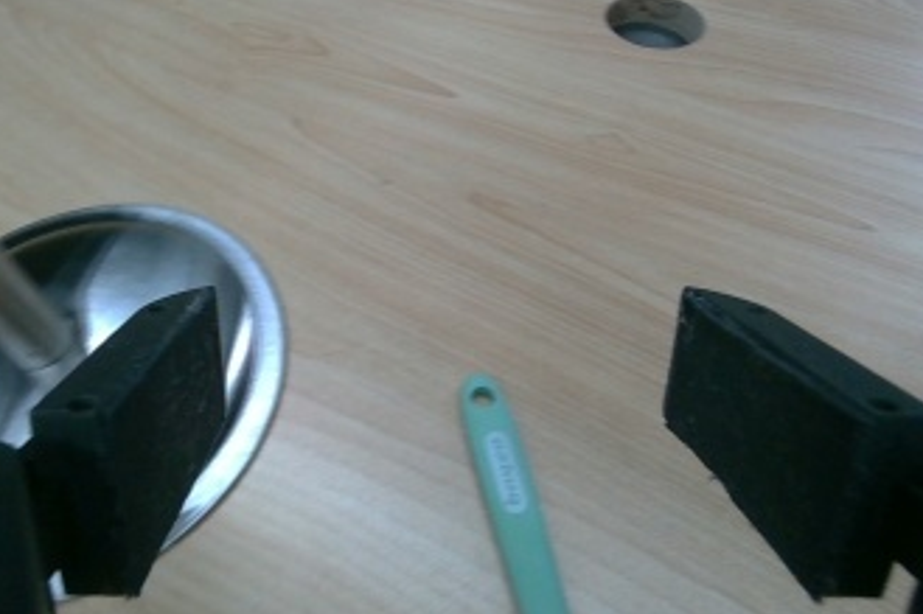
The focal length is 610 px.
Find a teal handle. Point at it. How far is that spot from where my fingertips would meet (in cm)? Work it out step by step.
Where the fingertips would meet: at (442, 318), depth ≈ 11.2 cm
Teal handle: at (497, 447), depth ≈ 18.2 cm
Ahead = object depth - fingertip depth = 18.2 - 11.2 = 7.0 cm
Right of the fingertips ≈ 2.2 cm
Down from the fingertips ≈ 4.3 cm
Straight-line distance = √(ahead² + right² + down²) = √(7.0² + 2.2² + 4.3²) = 8.5 cm
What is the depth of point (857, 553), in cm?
6.7
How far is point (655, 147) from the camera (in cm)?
26.0
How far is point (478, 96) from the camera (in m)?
0.28
